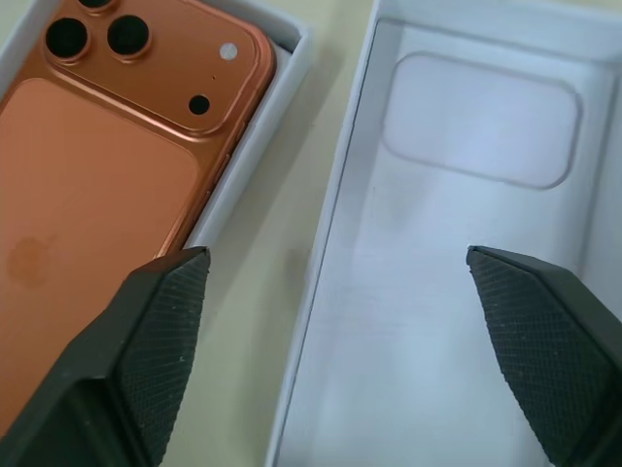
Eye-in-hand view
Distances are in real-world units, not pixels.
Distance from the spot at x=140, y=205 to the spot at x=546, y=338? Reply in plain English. The spot at x=546, y=338 and the spot at x=140, y=205 are 11.9 centimeters apart.
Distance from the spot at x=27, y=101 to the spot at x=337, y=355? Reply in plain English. The spot at x=337, y=355 and the spot at x=27, y=101 are 14.7 centimeters apart.
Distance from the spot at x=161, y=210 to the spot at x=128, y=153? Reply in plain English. The spot at x=128, y=153 and the spot at x=161, y=210 are 2.4 centimeters apart.
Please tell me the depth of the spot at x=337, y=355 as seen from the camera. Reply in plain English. The spot at x=337, y=355 lies at roughly 15.1 centimeters from the camera.
